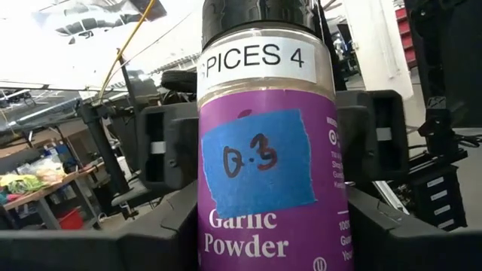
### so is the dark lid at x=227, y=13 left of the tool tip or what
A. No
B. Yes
B.

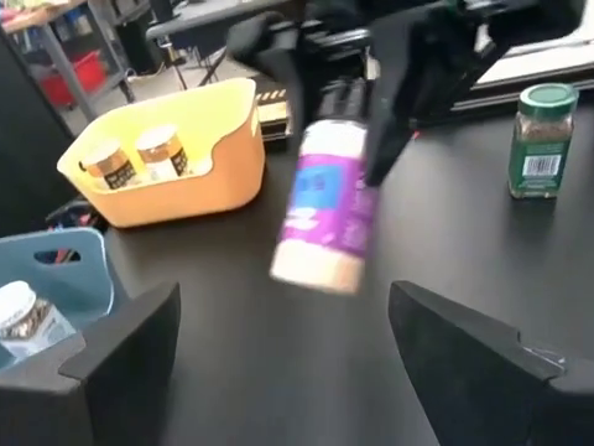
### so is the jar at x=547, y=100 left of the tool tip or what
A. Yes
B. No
B.

